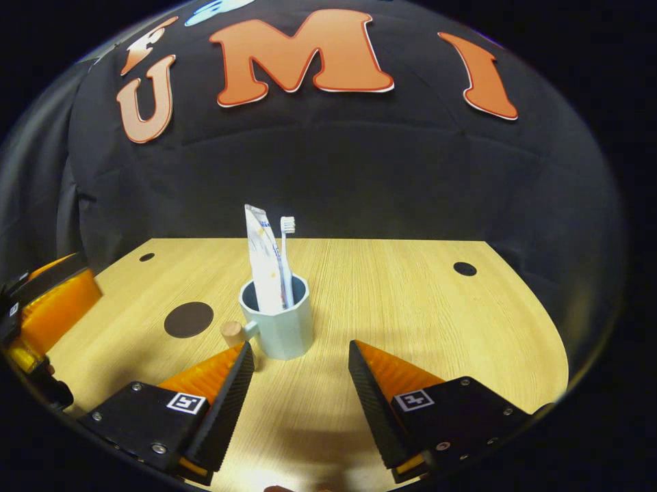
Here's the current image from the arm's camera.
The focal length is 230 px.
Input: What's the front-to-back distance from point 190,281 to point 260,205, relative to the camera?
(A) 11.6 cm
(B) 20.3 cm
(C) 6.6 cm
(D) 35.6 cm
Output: (A)
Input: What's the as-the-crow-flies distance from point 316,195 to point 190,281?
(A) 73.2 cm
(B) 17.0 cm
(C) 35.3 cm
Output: (C)
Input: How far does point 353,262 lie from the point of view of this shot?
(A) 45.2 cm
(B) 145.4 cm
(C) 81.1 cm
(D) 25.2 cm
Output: (A)
